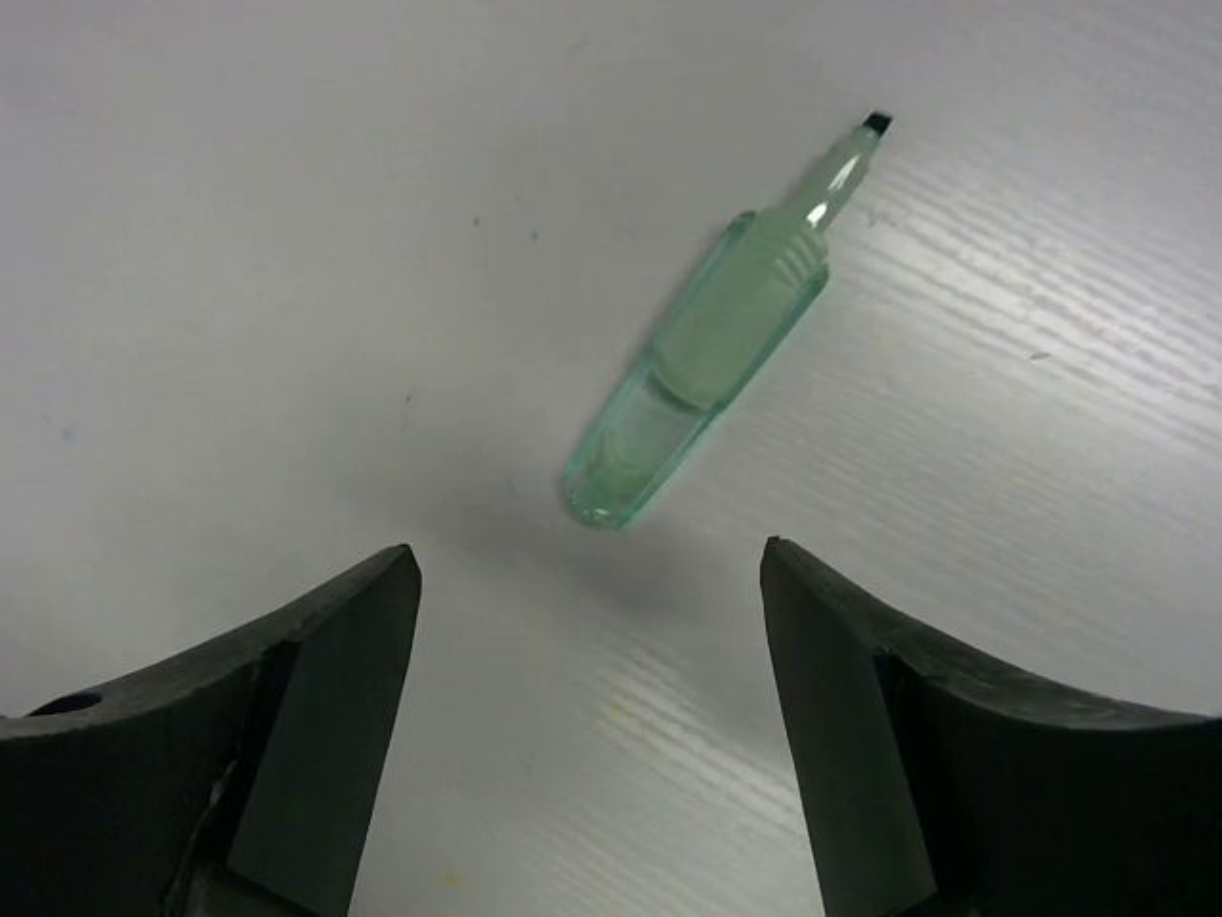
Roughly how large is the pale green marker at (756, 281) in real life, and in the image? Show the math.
Actual size ≈ 12.3 cm
Opposite edges: (577, 515), (884, 115)
Size in pixels = √((884 - 577)² + (515 - 115)²) = 504 px
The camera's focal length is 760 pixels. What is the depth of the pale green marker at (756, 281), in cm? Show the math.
Distance from the camera = focal length × actual size / size in pixels = 760 × 12.3 / 504 = 18.5 cm
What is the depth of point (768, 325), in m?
0.184
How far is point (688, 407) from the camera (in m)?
0.189
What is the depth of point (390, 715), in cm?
13.3
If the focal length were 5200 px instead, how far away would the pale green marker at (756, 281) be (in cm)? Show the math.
Distance from the camera = focal length × actual size / size in pixels = 5200 × 12.3 / 504 = 126.9 cm
